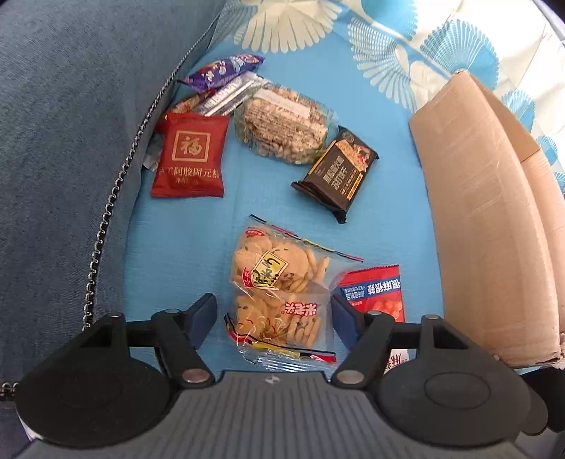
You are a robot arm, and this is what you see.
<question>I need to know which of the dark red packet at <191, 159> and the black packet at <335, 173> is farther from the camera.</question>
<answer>the black packet</answer>
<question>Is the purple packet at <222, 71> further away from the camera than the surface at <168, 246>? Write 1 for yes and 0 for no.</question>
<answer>1</answer>
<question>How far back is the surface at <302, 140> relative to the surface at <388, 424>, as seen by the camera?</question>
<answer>17.2 cm</answer>
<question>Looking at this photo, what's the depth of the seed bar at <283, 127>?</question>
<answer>21.4 cm</answer>
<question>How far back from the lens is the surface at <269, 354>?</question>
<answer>12.3 cm</answer>
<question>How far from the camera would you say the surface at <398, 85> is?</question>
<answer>35.9 cm</answer>
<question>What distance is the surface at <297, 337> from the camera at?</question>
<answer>12.6 cm</answer>
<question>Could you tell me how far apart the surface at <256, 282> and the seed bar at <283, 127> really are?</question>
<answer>14.3 cm</answer>
